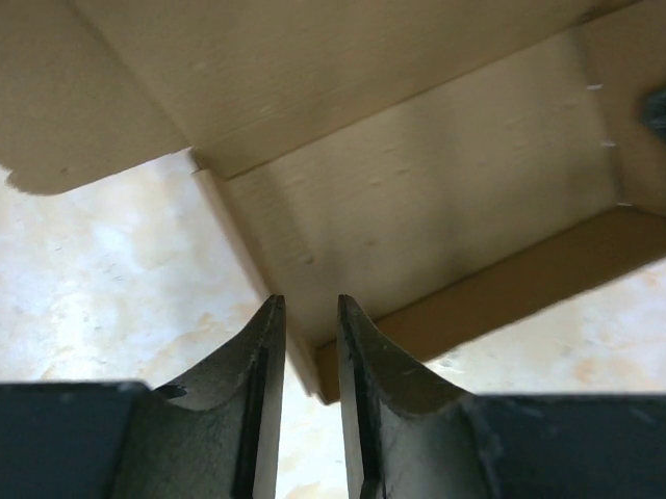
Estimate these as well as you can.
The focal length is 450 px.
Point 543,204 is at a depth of 22.2 cm.
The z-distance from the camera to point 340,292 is 21.1 cm.
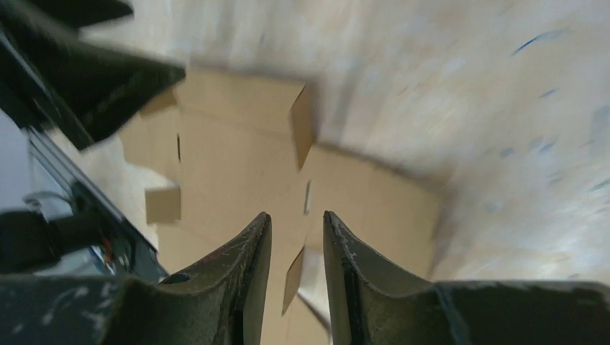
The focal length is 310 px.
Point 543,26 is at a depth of 15.7 cm.
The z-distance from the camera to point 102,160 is 47.0 cm.
